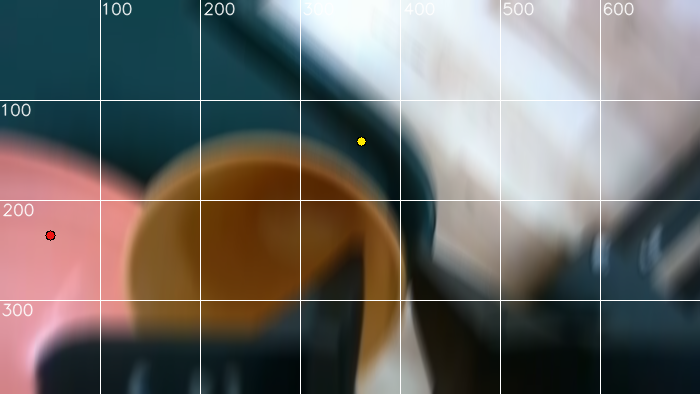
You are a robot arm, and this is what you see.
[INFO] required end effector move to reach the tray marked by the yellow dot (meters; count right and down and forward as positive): [-0.007, -0.018, 0.096]
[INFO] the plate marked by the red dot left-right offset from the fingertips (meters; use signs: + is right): -0.173
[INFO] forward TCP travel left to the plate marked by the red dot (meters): 0.073
